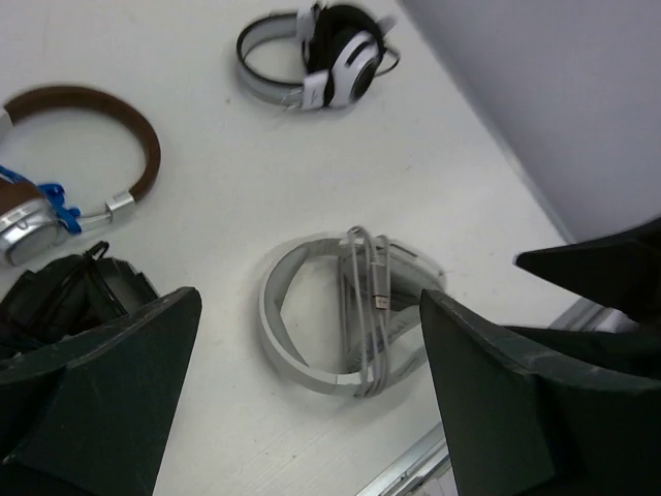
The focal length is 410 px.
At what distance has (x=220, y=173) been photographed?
48.9 cm

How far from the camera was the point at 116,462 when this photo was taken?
0.306 ft

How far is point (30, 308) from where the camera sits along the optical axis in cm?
31.4

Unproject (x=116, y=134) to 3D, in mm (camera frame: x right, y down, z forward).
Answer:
(-236, -134, 459)

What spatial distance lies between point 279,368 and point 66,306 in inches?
7.66

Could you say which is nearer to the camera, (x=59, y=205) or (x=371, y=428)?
(x=59, y=205)

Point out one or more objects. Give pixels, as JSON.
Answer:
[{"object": "headphones", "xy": [300, 357]}]

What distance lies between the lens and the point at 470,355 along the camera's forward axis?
3.88 inches

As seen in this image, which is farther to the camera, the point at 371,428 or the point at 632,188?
the point at 632,188

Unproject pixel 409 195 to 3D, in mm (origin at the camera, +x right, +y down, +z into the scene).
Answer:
(122, -79, 573)

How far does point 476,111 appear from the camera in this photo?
68.8cm

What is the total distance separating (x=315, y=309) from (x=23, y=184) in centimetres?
30.9

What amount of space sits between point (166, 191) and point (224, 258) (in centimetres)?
10.1

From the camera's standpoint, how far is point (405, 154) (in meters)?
0.60

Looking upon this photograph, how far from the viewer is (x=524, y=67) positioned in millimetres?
651

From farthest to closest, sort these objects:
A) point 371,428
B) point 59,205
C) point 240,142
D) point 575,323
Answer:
point 575,323
point 240,142
point 371,428
point 59,205

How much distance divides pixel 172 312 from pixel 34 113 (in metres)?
0.41

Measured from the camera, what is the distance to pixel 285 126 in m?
0.54
